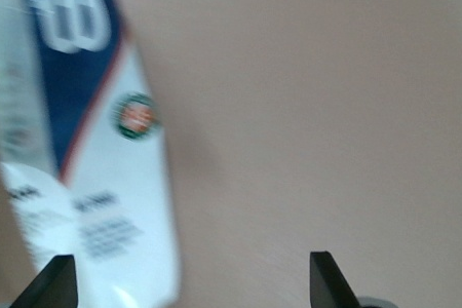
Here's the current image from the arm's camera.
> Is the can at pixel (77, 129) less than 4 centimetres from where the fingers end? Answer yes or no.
No.
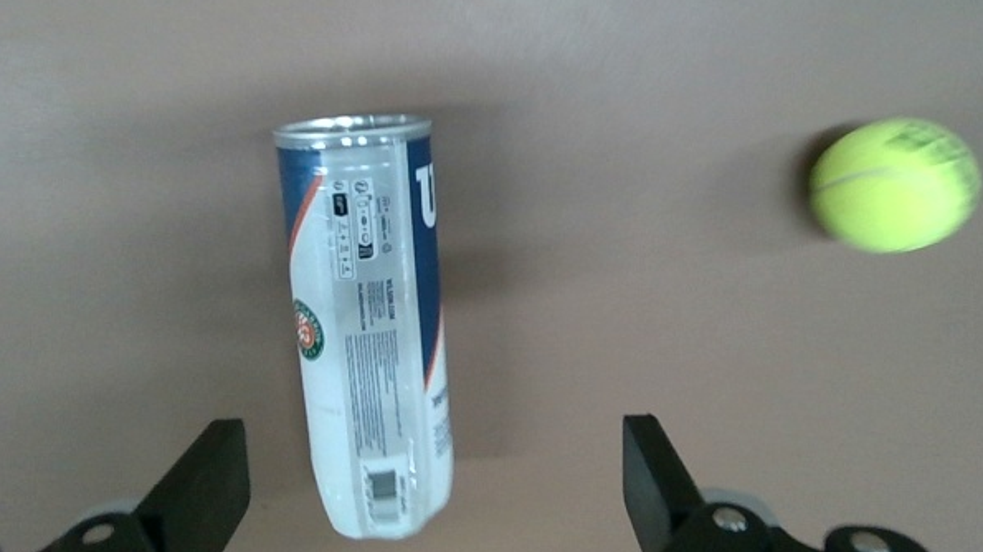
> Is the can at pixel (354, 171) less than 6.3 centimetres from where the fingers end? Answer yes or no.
No.
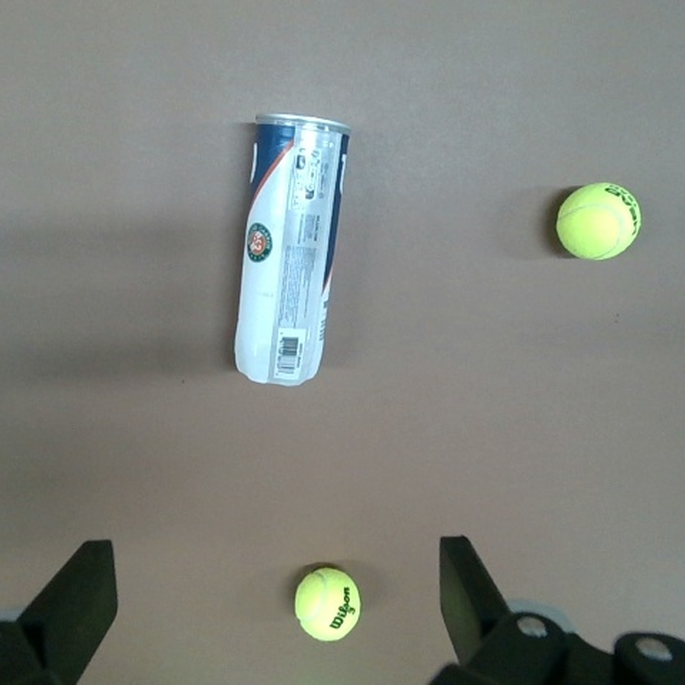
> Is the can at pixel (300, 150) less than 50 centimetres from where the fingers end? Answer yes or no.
Yes.
